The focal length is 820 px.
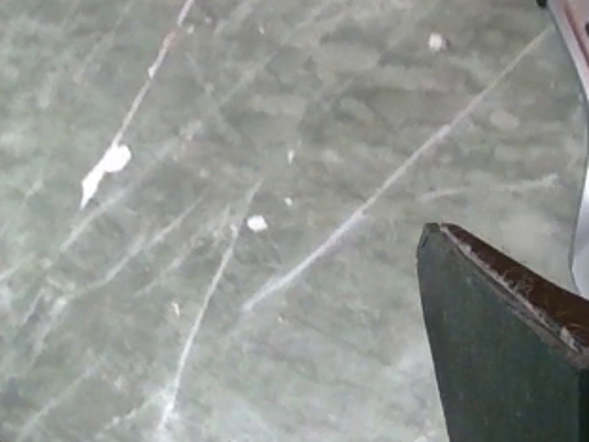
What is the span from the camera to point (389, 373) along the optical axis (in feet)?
0.922

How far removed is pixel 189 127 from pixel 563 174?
0.494 feet

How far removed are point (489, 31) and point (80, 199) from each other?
0.187m

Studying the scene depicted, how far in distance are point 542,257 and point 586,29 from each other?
75mm

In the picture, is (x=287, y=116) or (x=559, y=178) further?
(x=287, y=116)

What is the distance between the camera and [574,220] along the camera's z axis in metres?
0.265

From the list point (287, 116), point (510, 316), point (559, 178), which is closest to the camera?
point (510, 316)

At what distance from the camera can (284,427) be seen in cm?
29.4

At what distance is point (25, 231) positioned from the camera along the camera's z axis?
1.214 ft

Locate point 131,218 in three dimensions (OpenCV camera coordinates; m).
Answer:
(-0.070, -0.002, 0.344)

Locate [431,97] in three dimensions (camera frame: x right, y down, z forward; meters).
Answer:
(0.049, -0.045, 0.295)

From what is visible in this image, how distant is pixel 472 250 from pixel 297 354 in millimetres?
178

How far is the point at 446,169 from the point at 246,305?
0.292ft

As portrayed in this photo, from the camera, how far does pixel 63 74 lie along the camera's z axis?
382 millimetres

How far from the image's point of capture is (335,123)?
0.311 m

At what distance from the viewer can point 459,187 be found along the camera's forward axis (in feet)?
0.930

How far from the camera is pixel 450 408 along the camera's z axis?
0.134 meters

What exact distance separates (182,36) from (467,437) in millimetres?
266

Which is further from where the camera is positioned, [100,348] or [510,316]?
[100,348]

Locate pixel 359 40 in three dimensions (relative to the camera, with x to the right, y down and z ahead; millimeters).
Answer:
(25, -70, 313)

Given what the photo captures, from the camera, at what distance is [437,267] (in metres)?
0.139

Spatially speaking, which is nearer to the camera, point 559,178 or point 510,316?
point 510,316

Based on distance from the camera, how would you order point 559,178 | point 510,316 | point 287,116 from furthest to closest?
point 287,116 > point 559,178 > point 510,316
